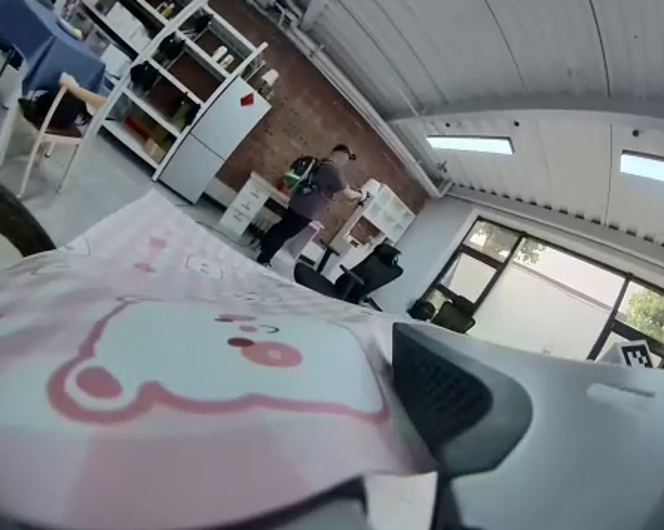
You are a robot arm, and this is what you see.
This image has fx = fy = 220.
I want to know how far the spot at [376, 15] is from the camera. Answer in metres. Approx. 1.33 meters.
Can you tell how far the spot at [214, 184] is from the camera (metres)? Approx. 2.81 meters.
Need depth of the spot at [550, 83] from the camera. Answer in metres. Approx. 0.83 meters.
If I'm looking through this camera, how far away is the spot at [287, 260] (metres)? Approx. 3.10 meters.
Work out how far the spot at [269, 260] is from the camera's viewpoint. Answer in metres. Approx. 2.47 meters.
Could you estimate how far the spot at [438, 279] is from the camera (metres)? Approx. 3.58 meters.
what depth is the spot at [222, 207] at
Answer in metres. Approx. 3.02 meters.
